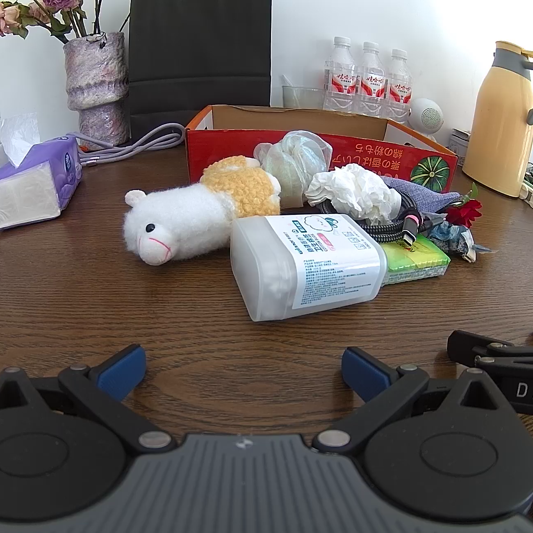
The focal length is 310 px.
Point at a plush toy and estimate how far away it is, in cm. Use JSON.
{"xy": [185, 222], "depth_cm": 19.6}
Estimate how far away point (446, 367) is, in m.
0.145
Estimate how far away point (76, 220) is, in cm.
28.1
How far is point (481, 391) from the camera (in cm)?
6.9
